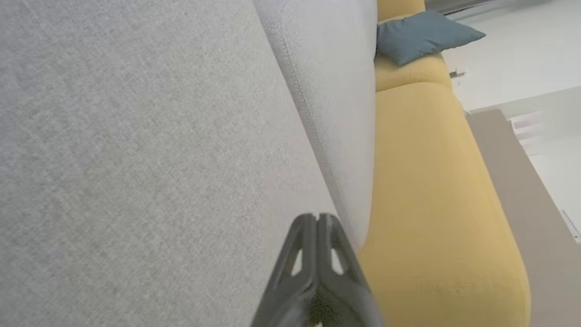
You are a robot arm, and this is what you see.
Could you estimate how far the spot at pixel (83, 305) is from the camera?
Approximately 151 mm
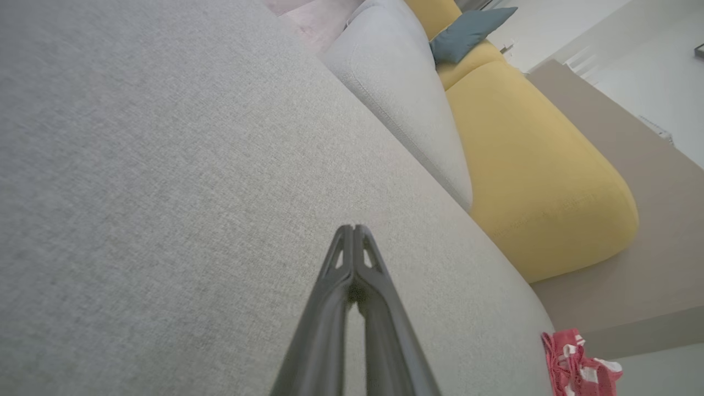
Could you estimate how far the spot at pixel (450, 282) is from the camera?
Approximately 324 mm
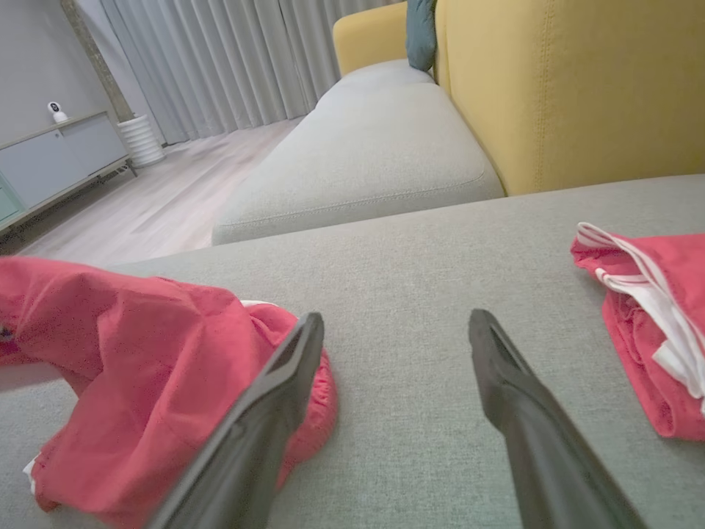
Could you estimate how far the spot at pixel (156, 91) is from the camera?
Approximately 3815 mm
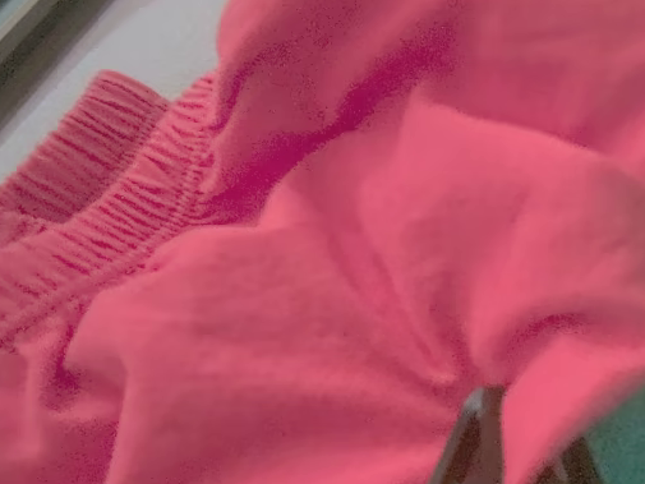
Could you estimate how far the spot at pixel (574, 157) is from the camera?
Approximately 86 mm
